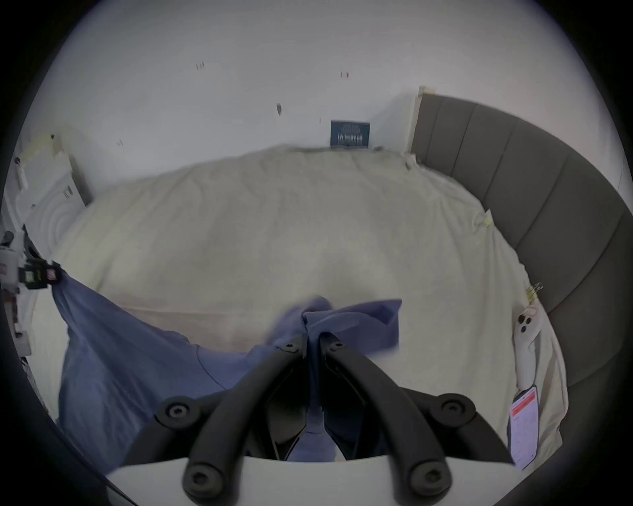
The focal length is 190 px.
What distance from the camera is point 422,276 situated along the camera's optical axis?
25.4 centimetres

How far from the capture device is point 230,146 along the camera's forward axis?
720 mm

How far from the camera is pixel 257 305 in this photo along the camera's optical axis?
0.233 meters

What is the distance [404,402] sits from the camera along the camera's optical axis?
0.044 metres

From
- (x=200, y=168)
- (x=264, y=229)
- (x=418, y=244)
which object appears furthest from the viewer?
(x=200, y=168)

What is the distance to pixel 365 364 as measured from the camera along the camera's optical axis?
0.227ft

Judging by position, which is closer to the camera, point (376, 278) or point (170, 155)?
point (376, 278)

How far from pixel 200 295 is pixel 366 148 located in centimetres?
82.6

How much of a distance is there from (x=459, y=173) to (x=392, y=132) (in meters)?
0.456

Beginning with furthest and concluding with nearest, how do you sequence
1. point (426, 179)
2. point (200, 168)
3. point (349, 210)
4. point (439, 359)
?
point (200, 168) → point (426, 179) → point (349, 210) → point (439, 359)

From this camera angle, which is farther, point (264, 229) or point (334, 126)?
point (334, 126)

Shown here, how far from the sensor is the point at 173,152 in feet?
2.218

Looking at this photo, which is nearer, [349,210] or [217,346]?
[217,346]

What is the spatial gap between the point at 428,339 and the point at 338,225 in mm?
233

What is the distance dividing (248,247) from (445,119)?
0.698m

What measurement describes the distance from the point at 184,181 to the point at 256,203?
0.391 meters

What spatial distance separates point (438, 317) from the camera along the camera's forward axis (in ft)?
0.692

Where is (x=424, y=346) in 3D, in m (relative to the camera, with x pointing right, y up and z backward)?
(0.134, -0.116, -0.190)

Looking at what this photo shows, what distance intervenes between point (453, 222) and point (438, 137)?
0.381m

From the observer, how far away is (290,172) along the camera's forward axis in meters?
0.503

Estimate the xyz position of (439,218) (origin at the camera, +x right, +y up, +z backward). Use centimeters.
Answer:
(25.8, 7.4, -33.7)

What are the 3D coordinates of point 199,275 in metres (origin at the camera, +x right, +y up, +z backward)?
(-0.187, -0.036, -0.261)

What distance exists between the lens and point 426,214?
34.9 centimetres
